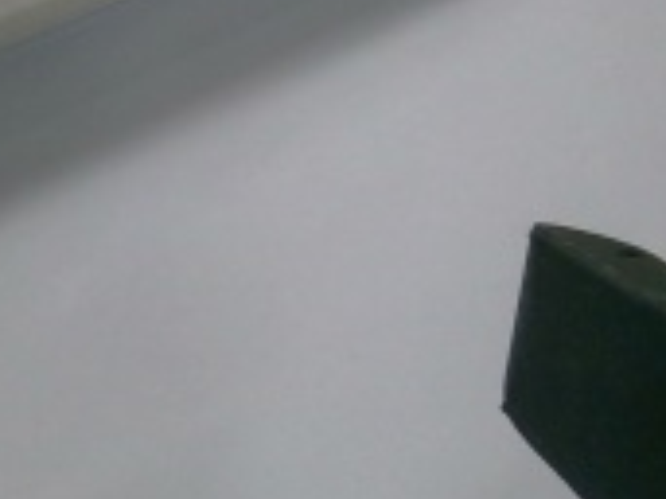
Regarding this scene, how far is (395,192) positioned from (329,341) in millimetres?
52

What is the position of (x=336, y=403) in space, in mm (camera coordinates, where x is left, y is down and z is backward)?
(0, 37, -204)

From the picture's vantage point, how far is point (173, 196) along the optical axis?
217mm

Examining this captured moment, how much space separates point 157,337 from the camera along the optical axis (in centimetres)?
19.6

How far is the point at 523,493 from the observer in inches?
8.22

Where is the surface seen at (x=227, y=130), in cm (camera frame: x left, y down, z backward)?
(3.0, -3.3, -23.4)

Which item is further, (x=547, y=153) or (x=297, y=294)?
(x=547, y=153)

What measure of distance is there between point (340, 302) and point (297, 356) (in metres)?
0.020

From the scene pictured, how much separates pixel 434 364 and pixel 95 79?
11.8 cm

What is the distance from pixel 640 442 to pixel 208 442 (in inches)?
4.48

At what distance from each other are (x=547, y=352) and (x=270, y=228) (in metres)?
0.125

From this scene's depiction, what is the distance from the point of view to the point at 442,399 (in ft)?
0.703

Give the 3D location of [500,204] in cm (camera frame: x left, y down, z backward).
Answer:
(-4.6, -1.2, -25.3)

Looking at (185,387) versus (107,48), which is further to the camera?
(107,48)

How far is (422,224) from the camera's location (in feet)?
0.788

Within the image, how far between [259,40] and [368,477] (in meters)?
0.132

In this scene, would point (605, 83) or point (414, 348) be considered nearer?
point (414, 348)

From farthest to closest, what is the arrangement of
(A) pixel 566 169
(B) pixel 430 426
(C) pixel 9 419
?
(A) pixel 566 169 → (B) pixel 430 426 → (C) pixel 9 419

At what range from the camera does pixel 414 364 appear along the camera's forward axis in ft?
0.711

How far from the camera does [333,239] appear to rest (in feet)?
0.747

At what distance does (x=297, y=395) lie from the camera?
201 millimetres

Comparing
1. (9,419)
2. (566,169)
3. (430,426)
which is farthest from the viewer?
(566,169)

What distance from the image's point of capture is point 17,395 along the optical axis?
0.177 m
